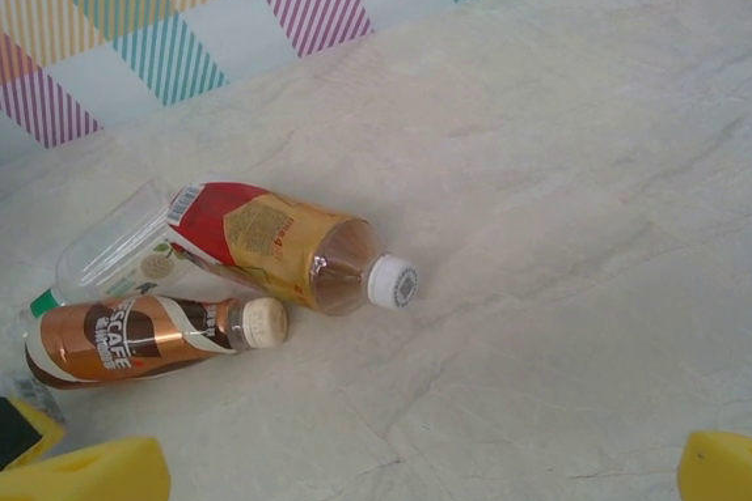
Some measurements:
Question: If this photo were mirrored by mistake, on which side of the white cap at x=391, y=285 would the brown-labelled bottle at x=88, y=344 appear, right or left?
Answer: right

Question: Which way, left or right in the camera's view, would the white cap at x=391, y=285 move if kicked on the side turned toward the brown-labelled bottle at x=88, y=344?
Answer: right

